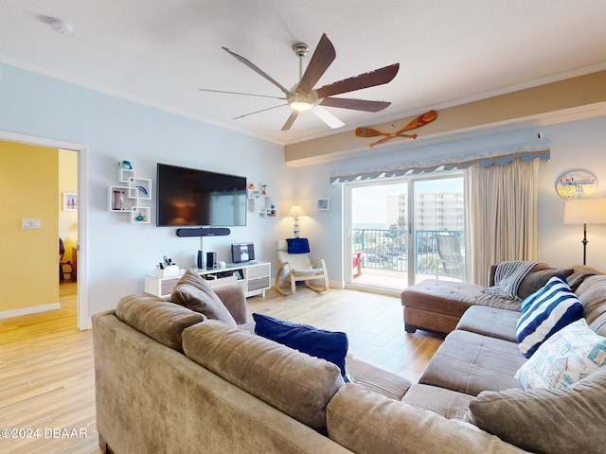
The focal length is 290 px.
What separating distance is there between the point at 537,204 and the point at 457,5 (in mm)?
2477

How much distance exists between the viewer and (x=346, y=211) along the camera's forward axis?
5172 mm

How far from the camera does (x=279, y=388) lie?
2.64 ft

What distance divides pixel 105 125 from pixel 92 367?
2513mm

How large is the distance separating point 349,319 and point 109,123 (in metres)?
3.59

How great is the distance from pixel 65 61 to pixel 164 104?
3.53 ft

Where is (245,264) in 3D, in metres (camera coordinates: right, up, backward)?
(-0.86, -0.56, -4.39)

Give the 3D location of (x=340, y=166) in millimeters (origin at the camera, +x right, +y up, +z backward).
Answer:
(643, 1033, -5031)

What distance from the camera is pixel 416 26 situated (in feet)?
7.29

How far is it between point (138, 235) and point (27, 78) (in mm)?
1826

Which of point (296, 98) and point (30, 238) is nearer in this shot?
point (296, 98)

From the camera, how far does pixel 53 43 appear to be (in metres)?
2.45

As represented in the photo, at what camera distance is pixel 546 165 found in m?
3.32

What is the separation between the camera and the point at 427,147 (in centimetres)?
411

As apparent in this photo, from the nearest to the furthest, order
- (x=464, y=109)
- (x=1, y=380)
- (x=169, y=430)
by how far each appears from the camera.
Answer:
(x=169, y=430)
(x=1, y=380)
(x=464, y=109)

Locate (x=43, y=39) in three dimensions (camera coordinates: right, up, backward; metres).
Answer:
(-2.11, 1.53, -2.38)

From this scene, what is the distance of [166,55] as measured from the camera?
2.61 meters

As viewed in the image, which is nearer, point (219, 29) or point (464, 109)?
point (219, 29)

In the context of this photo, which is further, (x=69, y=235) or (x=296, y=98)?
(x=69, y=235)

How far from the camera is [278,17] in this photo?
2.11 meters

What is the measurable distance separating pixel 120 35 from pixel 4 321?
11.3ft

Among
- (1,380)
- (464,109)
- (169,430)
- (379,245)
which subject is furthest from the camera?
(379,245)

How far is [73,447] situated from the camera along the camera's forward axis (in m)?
1.54
